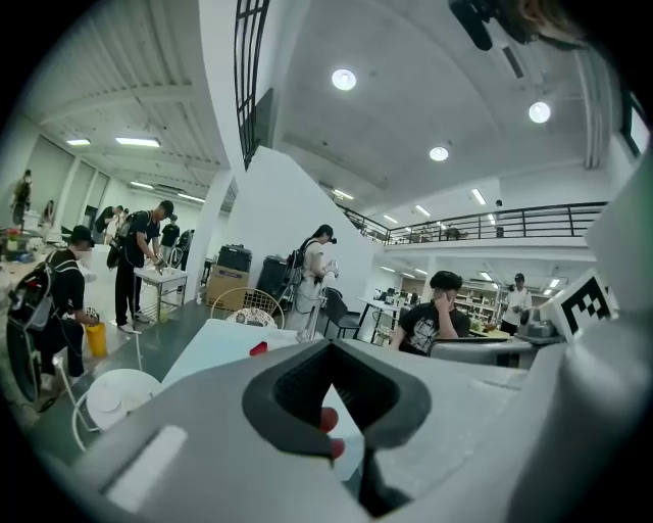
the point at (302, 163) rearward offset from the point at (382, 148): 6.3 ft
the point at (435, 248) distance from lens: 13.1 ft
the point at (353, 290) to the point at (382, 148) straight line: 15.3 ft
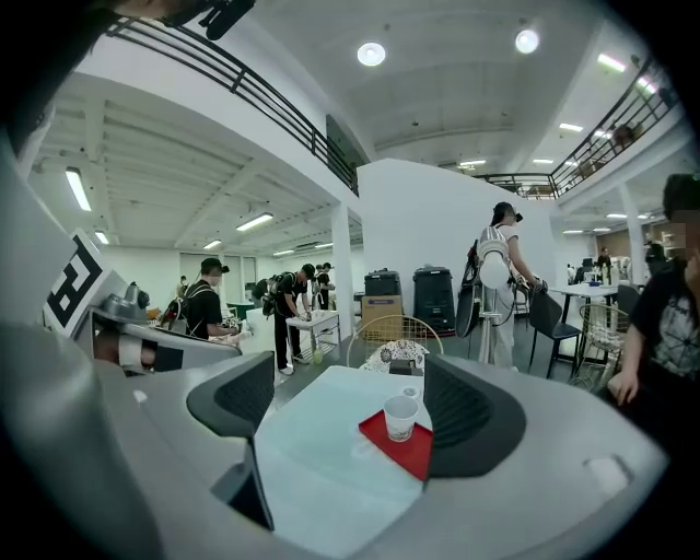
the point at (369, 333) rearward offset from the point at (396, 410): 6.9 ft
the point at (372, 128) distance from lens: 13.7 ft
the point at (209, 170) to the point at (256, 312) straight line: 11.1 ft
